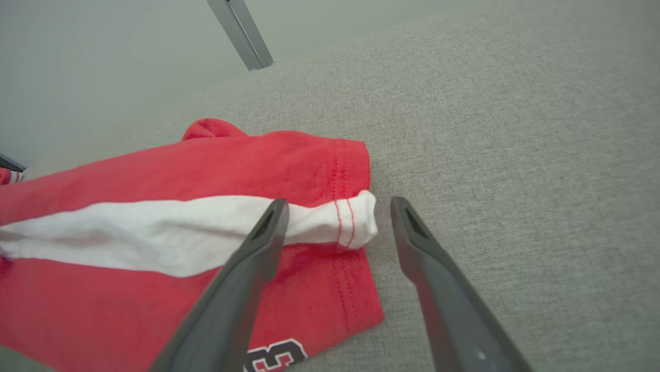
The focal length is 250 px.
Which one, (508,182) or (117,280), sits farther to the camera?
(508,182)

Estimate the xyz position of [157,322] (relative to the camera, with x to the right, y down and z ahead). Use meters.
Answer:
(-0.077, 0.061, 0.111)

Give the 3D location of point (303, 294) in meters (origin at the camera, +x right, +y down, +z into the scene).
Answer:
(-0.012, 0.052, 0.122)

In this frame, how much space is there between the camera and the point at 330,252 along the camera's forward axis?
12.4cm

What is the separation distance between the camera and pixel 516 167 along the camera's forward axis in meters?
0.150

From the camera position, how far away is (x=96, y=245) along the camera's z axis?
0.392ft

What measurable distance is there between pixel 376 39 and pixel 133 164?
281 millimetres

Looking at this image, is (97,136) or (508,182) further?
(97,136)

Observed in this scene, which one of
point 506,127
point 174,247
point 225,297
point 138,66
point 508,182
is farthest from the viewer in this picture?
point 138,66

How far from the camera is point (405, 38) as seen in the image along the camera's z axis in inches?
11.01

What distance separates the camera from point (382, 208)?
0.518 ft

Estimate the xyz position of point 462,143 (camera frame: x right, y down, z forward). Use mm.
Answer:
(90, -28, 170)

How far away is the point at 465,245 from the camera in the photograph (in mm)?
134

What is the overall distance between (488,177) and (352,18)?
58.6 cm

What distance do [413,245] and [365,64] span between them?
0.776 ft

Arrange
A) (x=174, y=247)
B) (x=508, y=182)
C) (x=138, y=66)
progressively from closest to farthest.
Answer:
(x=174, y=247) → (x=508, y=182) → (x=138, y=66)

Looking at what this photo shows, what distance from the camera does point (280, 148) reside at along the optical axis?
125 millimetres

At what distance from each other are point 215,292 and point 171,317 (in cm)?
6.8

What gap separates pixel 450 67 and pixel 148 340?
279mm

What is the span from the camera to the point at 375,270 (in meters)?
0.140

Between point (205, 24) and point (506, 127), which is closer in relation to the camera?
point (506, 127)

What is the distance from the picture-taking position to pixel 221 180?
0.118 m

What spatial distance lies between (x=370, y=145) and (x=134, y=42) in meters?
0.726
